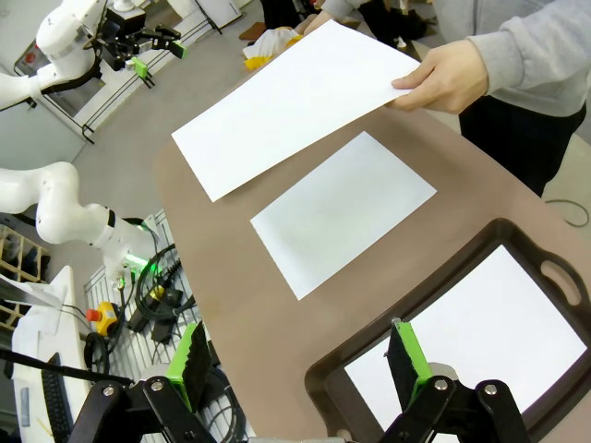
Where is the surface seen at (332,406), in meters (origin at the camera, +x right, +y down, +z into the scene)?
(0.052, 0.254, 0.433)

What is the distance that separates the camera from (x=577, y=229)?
3.517 feet

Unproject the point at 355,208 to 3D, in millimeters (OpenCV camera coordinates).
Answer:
(101, -40, 578)

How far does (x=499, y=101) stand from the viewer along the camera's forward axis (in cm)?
59.8

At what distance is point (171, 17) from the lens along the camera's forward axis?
10.514ft

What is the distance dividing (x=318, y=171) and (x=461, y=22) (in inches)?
16.28

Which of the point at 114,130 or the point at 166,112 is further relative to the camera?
the point at 114,130

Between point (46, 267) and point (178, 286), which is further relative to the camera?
point (46, 267)

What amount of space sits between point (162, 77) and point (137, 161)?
1.414m

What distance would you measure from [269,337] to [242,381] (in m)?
0.091

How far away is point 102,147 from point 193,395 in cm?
407.9

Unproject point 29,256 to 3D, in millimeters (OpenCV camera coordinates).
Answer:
(-2927, 276, 2771)

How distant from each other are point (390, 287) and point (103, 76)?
4.329 meters

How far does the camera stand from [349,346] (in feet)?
1.485

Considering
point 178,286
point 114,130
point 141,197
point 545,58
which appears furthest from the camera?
point 114,130

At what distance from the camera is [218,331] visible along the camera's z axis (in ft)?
1.911

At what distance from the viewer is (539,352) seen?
0.342 metres

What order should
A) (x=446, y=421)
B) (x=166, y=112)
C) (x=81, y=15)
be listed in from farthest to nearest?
(x=166, y=112), (x=81, y=15), (x=446, y=421)

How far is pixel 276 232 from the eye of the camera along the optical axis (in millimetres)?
627

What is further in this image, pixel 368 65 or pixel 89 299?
pixel 89 299

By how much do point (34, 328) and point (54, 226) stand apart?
778 millimetres

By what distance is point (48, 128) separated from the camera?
328.3cm

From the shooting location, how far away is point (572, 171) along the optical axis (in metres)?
1.176
